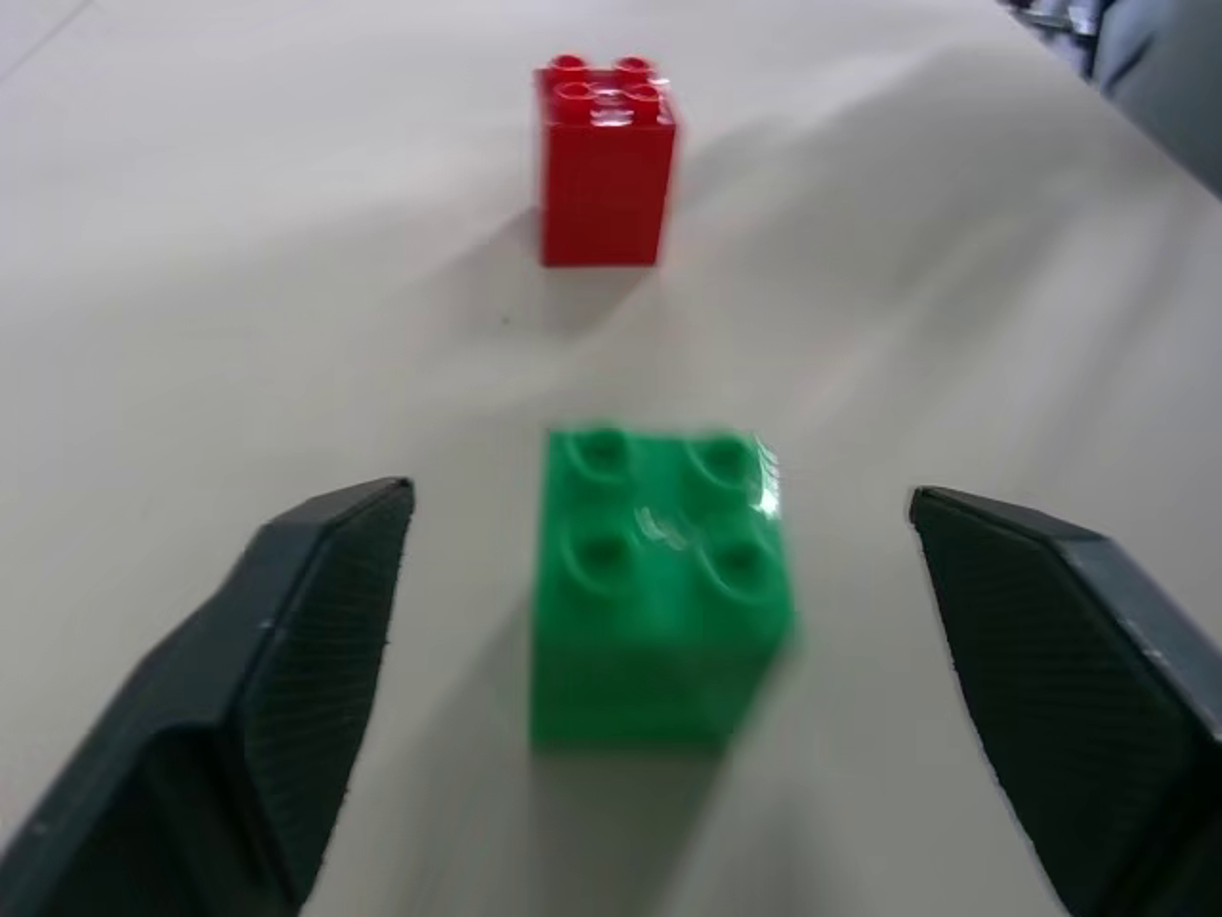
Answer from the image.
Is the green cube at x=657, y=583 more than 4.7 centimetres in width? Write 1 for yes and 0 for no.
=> 0
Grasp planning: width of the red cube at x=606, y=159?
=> approx. 3.1 centimetres
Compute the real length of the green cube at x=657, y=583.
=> approx. 4.6 centimetres
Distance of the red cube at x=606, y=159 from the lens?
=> approx. 17.7 centimetres
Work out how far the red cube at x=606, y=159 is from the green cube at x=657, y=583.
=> approx. 12.2 centimetres
